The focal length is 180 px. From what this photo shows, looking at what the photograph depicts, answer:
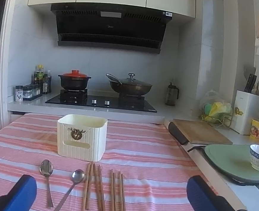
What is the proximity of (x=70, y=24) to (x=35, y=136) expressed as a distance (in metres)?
1.01

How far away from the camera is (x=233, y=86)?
104.3 cm

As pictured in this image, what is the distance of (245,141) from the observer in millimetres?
840

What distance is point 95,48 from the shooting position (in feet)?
5.15

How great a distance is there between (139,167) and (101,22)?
1.19m

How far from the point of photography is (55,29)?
149.5cm

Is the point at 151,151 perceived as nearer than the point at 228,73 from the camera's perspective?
Yes

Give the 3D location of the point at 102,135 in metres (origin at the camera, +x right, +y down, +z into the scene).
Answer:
(-0.092, 0.102, 0.602)

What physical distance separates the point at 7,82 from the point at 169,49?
1.37 m

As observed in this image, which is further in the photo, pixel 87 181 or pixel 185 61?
pixel 185 61

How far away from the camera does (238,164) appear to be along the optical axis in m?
0.51

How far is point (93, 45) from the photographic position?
4.956ft

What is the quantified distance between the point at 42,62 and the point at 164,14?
45.07 inches

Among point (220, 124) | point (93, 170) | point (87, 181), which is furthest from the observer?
point (220, 124)

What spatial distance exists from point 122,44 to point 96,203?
4.360 feet

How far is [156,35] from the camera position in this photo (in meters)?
1.43

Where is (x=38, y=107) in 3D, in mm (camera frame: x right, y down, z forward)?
(-564, 6, 1039)

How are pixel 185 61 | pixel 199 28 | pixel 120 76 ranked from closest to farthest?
1. pixel 199 28
2. pixel 185 61
3. pixel 120 76

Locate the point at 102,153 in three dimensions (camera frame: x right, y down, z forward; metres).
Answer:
(-0.097, 0.171, 0.629)

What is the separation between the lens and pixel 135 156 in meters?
0.67

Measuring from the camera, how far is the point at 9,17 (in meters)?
0.87

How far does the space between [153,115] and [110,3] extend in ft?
2.74

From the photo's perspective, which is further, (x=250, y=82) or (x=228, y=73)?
(x=228, y=73)
